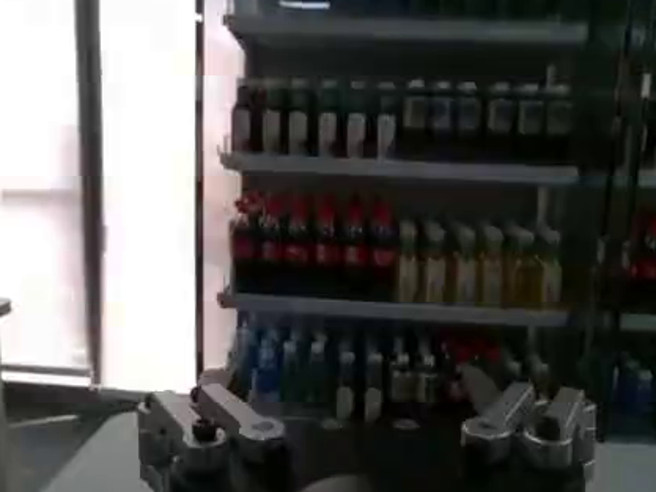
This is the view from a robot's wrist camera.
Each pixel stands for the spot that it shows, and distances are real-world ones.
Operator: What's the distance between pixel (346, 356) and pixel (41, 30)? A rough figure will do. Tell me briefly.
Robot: The Euclidean distance from pixel (346, 356) to pixel (41, 30) measures 1.7 m.
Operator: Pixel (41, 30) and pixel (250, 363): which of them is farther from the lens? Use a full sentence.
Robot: Given pixel (41, 30) and pixel (250, 363), the farther one from the lens is pixel (41, 30).
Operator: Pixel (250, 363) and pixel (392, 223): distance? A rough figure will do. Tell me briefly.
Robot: Between pixel (250, 363) and pixel (392, 223), the distance is 0.5 m.
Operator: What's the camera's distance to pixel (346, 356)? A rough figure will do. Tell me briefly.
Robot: The scene depth at pixel (346, 356) is 1.4 m.
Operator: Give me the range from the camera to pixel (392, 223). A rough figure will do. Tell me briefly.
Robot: The camera sees pixel (392, 223) at a depth of 1.4 m.
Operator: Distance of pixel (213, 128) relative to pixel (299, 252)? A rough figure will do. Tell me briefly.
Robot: distance from pixel (299, 252) to pixel (213, 128) is roughly 0.4 m
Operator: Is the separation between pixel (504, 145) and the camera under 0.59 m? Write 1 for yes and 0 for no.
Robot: 0
